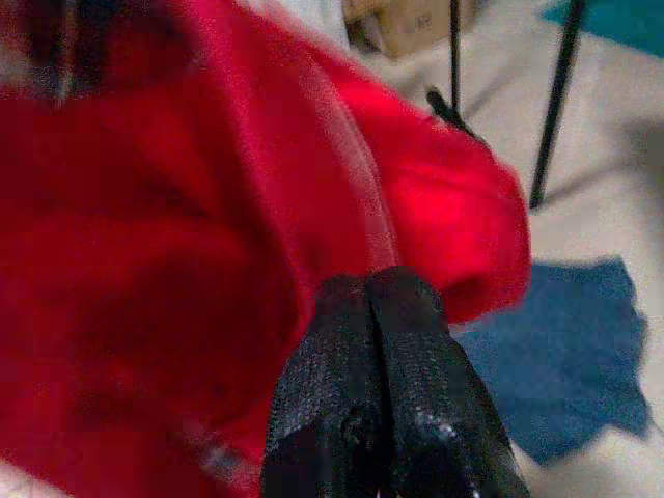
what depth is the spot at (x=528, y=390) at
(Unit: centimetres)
About 71.1 centimetres.
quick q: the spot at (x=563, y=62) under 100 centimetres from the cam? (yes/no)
Yes.
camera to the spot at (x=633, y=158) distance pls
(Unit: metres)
Its depth is about 0.943 metres.
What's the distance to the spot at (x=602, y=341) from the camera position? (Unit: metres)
Somewhere near 0.720 metres.
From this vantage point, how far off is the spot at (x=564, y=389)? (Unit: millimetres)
It's roughly 697 millimetres from the lens.
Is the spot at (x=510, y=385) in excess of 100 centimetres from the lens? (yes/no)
No.
